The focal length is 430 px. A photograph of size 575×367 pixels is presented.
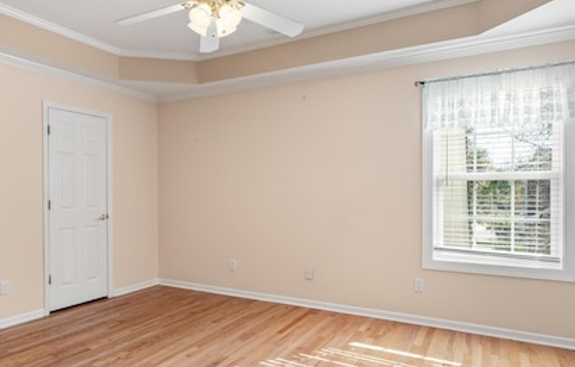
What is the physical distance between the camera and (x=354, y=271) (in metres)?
4.39

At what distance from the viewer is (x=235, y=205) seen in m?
5.03

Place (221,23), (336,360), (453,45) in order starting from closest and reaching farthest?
(221,23) < (336,360) < (453,45)

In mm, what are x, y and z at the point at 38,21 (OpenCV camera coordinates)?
(-2244, -1455, 3654)

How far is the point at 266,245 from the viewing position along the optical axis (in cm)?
485

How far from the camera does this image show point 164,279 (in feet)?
17.9

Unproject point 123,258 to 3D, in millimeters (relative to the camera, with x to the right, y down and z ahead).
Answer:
(-2008, 915, 4953)

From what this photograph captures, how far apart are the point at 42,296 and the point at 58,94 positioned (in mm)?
2062

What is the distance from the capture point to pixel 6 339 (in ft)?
10.7

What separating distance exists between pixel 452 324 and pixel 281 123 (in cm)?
258

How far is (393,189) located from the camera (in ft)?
13.9

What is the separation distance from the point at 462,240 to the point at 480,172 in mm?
617

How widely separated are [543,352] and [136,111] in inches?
187

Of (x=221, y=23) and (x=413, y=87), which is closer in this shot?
(x=221, y=23)

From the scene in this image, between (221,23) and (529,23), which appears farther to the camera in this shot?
(529,23)

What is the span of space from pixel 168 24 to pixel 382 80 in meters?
2.09

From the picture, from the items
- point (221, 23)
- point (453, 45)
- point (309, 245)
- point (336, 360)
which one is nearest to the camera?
point (221, 23)

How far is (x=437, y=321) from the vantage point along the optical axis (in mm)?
4027

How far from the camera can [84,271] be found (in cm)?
443

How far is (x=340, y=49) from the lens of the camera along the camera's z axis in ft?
13.6

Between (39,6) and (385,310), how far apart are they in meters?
4.12

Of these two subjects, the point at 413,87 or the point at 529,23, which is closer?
the point at 529,23

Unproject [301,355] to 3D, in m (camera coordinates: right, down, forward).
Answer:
(0.10, 1.32, 3.26)
